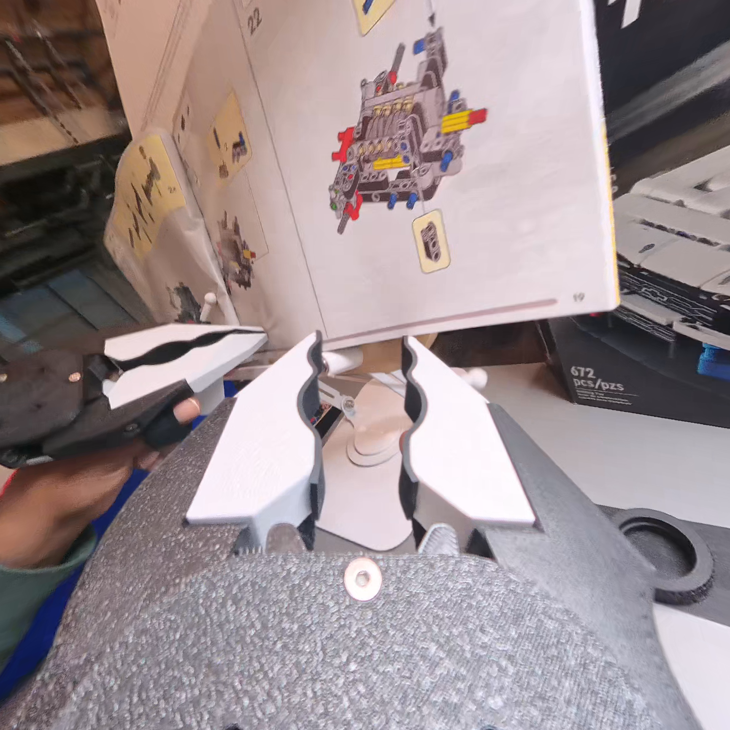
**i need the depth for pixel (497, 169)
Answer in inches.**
4.2 in.

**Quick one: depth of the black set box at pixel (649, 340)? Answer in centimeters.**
18.8 cm.

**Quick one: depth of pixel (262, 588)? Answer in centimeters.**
4.8 cm.

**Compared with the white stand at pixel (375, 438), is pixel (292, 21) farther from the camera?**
No.

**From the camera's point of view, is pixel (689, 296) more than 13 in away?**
No.

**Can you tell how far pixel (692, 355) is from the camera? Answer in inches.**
7.0 in.

